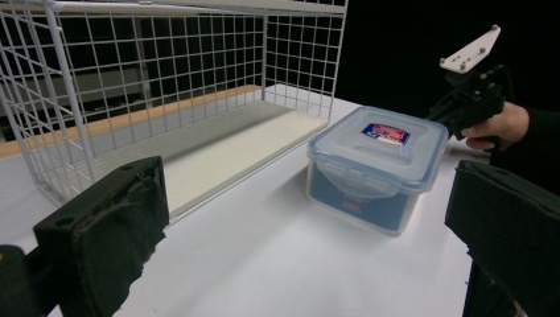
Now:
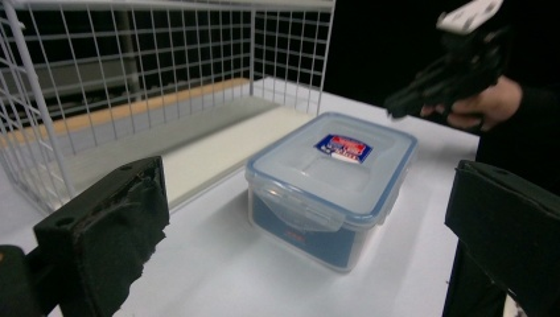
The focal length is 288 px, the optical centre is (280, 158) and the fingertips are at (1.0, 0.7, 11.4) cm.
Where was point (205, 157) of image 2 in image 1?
[221, 159]
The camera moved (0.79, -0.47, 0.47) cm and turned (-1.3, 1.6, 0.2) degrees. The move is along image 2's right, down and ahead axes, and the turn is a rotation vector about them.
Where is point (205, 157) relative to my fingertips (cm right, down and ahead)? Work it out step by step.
Match in image 1: (221, 159)
Lens distortion: small
Corrected for the turn = (221, 159) rotated by (1.3, -1.6, -0.2) degrees = (213, 153)
Disparity in x = 213 - 205 = 8 px, too small to triangulate
Estimated depth ≈ 36.0 cm
Right of the camera = (x - centre x) × depth / focal length = (205 - 280) × 36.0 / 288 = -9.4 cm
Down from the camera = (y - centre y) × depth / focal length = (157 - 158) × 36.0 / 288 = -0.1 cm
From the fingertips = (right, down, depth) - fingertips = (-9.4, -0.1, 36.0) - (1.0, 0.7, 11.4) = (-10.4, -0.8, 24.6) cm
Is that point where the fingertips would close? no
